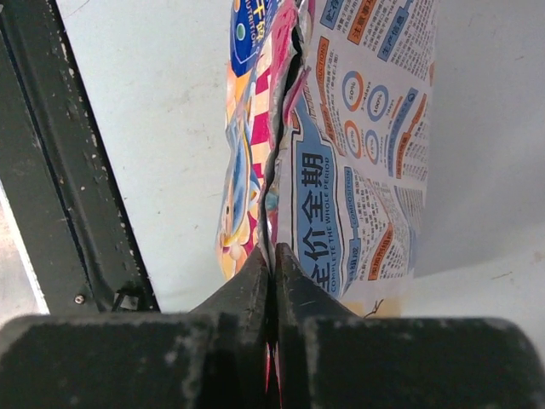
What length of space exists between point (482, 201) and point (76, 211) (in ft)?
1.499

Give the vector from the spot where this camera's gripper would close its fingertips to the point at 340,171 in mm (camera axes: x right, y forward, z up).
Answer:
(35, 38, 35)

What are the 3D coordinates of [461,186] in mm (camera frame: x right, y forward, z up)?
(210, 404, 20)

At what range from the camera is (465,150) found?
0.401 m

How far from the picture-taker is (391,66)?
0.247 metres

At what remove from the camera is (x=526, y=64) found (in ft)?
1.286

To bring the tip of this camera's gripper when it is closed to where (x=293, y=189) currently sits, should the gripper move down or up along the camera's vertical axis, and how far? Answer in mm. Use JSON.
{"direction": "up", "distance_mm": 24}

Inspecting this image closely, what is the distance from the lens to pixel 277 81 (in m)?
0.152

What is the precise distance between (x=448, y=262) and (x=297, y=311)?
385 millimetres

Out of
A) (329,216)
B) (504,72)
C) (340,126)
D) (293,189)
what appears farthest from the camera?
(504,72)

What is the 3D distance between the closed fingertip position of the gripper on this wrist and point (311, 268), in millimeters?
28

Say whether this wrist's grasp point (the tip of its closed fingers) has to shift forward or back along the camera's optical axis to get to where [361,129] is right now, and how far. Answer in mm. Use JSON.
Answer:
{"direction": "forward", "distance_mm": 83}

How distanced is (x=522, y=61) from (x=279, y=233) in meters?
0.398

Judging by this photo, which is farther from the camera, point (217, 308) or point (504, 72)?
point (504, 72)

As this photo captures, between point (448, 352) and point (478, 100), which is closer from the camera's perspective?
point (448, 352)

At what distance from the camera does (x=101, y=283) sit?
1.381 ft

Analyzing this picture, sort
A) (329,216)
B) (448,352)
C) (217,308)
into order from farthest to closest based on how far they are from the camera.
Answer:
1. (329,216)
2. (217,308)
3. (448,352)

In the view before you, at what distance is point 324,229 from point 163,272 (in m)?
0.296

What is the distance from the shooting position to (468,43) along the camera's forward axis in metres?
0.392

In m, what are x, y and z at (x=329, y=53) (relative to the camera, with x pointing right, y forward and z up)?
(0.031, 0.198, 0.082)

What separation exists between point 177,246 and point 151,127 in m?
0.137

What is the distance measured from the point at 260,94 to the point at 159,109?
28.3 centimetres

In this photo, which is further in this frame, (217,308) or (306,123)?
(306,123)

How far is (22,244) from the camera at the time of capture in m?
0.420

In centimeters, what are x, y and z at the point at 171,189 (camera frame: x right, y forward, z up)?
(-11.4, 41.3, 1.7)

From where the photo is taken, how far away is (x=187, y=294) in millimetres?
424

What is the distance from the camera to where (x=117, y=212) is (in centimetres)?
41.5
